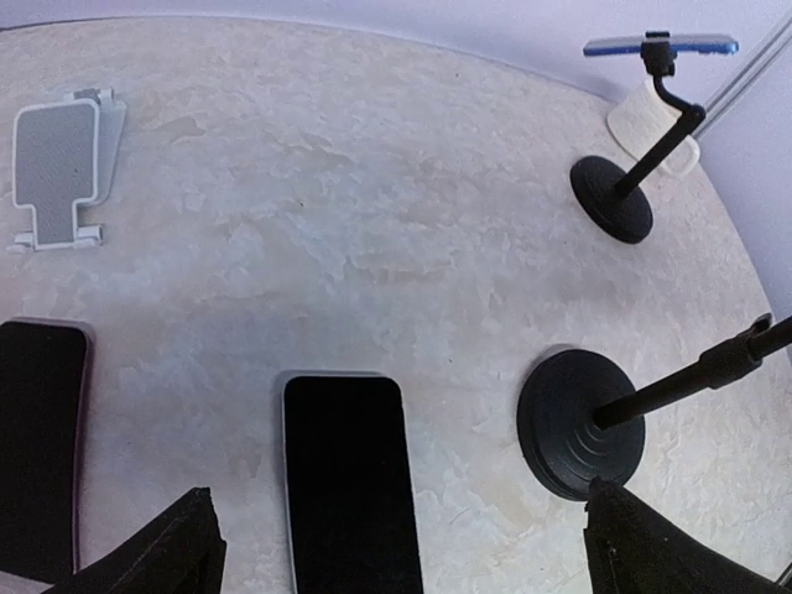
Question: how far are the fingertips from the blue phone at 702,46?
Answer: 40.2 cm

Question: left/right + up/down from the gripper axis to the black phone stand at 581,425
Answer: right: 12.8 cm, down: 11.6 cm

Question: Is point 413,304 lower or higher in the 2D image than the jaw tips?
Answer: higher

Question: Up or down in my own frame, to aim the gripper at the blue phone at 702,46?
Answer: up

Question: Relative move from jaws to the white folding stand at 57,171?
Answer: left: 21.7 cm, up: 6.6 cm, forward: 16.5 cm

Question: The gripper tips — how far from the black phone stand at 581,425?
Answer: 22.9 cm

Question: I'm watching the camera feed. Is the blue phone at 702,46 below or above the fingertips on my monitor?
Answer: above

